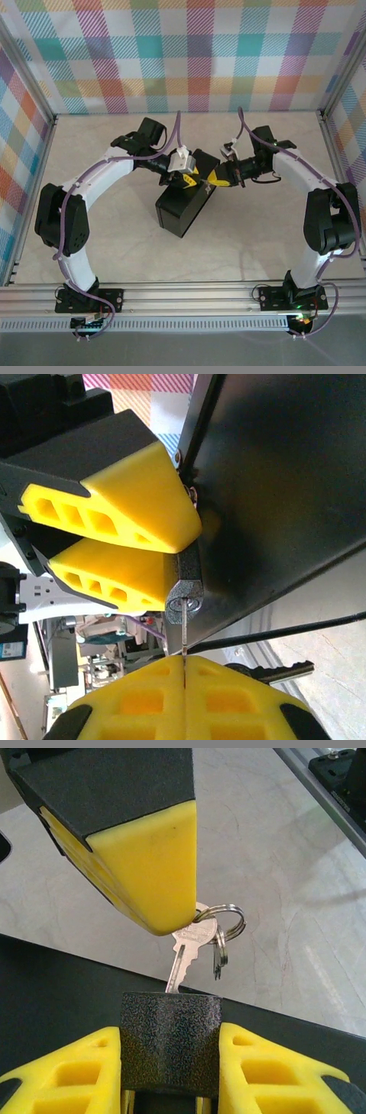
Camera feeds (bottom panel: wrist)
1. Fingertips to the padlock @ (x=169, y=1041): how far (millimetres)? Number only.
8
